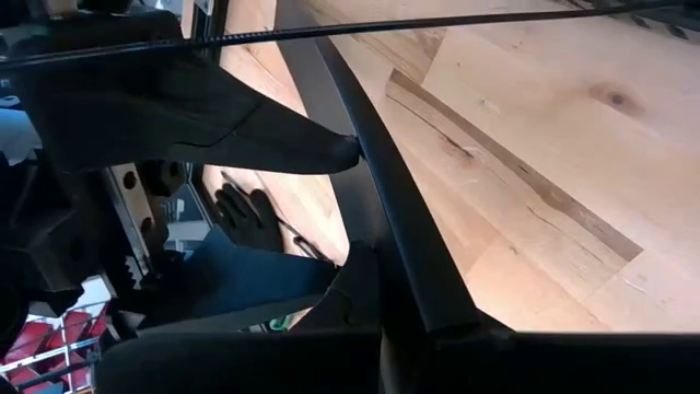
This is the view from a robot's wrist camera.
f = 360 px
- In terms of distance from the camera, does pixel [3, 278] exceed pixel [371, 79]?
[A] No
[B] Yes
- [A]
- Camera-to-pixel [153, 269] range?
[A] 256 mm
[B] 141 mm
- [B]
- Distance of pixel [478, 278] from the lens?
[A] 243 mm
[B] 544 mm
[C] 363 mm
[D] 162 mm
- [A]
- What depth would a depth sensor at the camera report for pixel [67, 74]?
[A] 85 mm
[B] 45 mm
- [A]
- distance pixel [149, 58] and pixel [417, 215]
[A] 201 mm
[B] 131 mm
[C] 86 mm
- [C]
